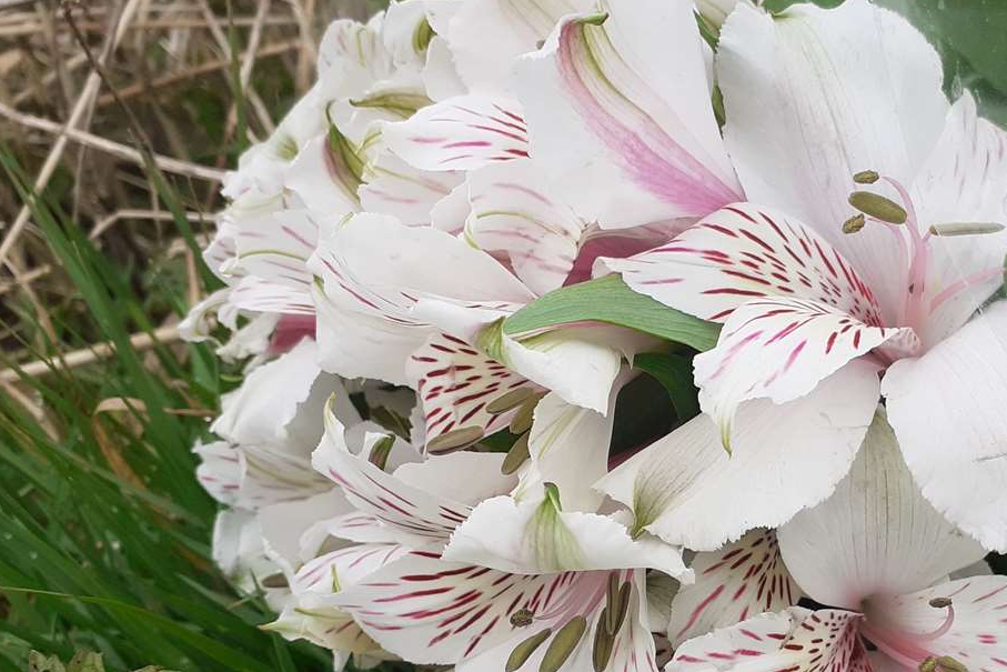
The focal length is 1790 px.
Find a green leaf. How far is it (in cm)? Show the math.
Pixel: (612, 312)
Edges: (509, 317), (717, 327)
Span in pixels = √((717 - 509)² + (327 - 317)²) = 208 px
Physical span ≈ 3.6 cm
Depth = focal length × physical span / span in pixels = 1790 × 3.6 / 208 = 31.0 cm
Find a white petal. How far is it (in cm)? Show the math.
Pixel: (763, 304)
Edges: (608, 263), (909, 349)
Span in pixels = √((909 - 608)² + (349 - 263)²) = 313 px
Physical span ≈ 5.3 cm
Depth = focal length × physical span / span in pixels = 1790 × 5.3 / 313 = 30.3 cm
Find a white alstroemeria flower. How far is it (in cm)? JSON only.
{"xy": [887, 280], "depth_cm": 32.2}
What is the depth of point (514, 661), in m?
0.33
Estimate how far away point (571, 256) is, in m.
0.32
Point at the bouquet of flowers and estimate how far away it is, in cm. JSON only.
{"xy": [684, 414], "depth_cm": 33.0}
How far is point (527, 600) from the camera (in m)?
0.34
